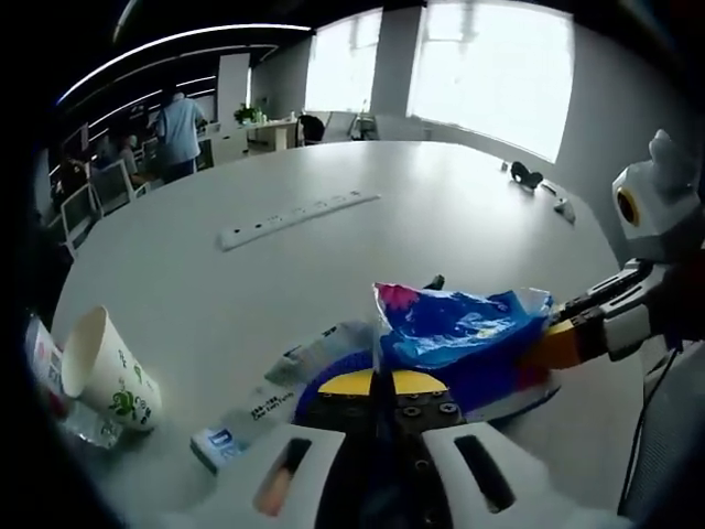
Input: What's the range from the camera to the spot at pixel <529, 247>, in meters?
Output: about 0.350 meters
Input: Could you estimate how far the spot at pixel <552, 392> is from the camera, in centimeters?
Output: about 10.7 centimeters
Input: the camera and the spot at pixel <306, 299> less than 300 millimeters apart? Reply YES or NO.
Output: YES
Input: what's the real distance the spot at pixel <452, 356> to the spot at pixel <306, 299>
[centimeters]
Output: about 14.6 centimeters
